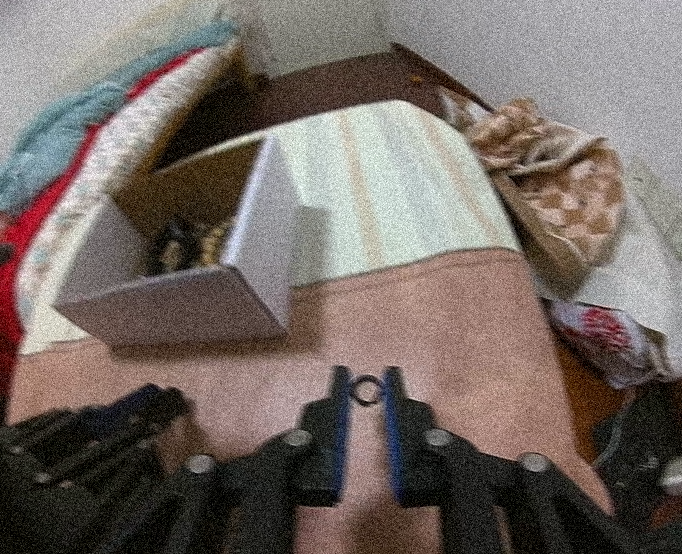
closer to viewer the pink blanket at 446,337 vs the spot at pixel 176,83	pink blanket at 446,337
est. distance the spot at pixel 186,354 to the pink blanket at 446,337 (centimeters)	16.6
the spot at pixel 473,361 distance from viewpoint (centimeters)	15.1
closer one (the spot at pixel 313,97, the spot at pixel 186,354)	spot at pixel 186,354
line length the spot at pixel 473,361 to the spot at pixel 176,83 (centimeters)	120.3
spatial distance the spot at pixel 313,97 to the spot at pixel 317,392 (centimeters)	169.0
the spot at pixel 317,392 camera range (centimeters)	16.0
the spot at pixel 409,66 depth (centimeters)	158.8
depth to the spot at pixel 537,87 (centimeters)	66.6
